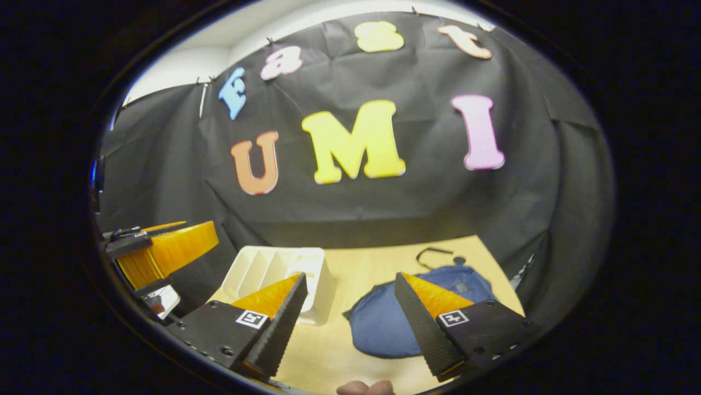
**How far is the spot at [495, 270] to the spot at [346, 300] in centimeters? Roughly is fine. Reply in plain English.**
The spot at [346, 300] lies at a distance from the spot at [495, 270] of about 56 centimeters.

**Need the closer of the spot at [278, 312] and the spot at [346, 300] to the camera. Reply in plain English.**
Between the spot at [346, 300] and the spot at [278, 312], the nearer to the camera turns out to be the spot at [278, 312].

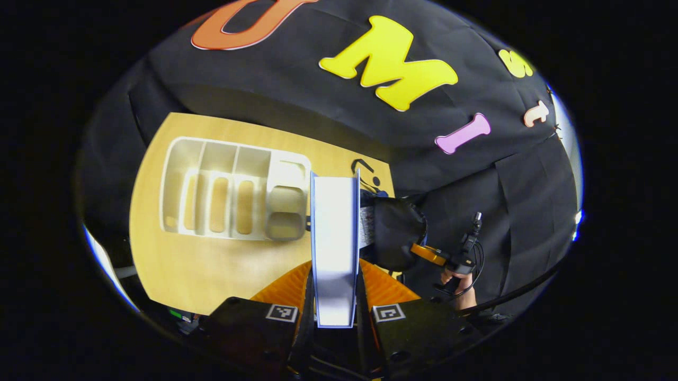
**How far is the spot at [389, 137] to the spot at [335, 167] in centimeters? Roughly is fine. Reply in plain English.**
The spot at [335, 167] lies at a distance from the spot at [389, 137] of about 28 centimeters.

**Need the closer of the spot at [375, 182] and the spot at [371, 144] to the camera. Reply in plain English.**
Between the spot at [371, 144] and the spot at [375, 182], the nearer to the camera turns out to be the spot at [371, 144].

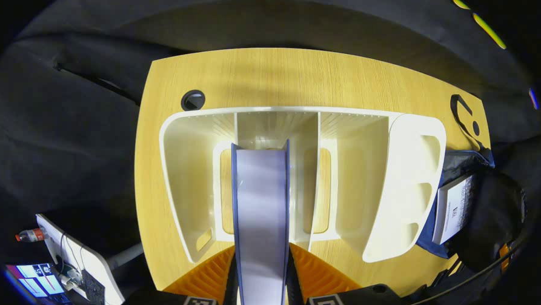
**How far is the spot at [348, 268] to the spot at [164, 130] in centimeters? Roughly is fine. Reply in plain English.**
The spot at [164, 130] lies at a distance from the spot at [348, 268] of about 46 centimeters.

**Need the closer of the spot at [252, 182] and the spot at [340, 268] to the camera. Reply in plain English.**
Between the spot at [340, 268] and the spot at [252, 182], the nearer to the camera turns out to be the spot at [252, 182].

